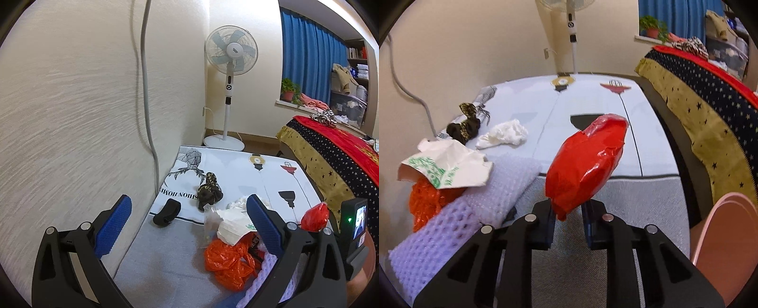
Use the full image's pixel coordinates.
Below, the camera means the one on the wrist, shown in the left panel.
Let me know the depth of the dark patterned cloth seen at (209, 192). ~311 mm.
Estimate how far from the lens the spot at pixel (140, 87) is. ~220 mm.
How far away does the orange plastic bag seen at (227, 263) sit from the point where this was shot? ~166 mm.
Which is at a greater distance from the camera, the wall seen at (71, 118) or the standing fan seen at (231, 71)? The standing fan.
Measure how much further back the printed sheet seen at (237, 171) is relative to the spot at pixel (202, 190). ~137 mm.
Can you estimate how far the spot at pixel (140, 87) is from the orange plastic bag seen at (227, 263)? ~312 mm.
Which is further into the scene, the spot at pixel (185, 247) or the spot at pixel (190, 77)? The spot at pixel (190, 77).
